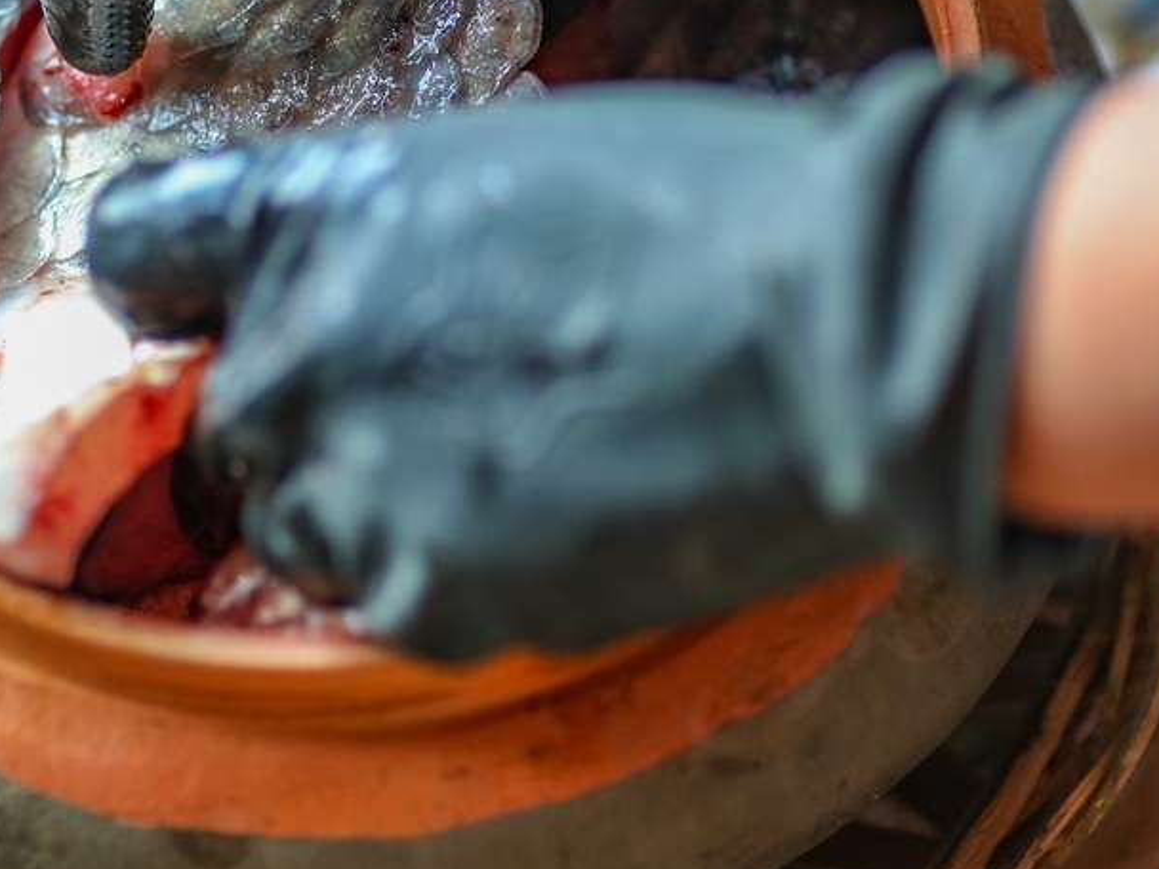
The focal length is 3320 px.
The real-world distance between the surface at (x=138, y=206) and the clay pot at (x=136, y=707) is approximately 107 mm.
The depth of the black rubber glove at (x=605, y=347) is 592 mm.
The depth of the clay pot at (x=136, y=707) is 692 mm.
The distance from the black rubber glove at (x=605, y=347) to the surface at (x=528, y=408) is 18 mm.
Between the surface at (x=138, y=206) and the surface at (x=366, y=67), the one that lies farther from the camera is the surface at (x=366, y=67).
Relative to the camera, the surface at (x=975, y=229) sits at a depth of 580 mm.
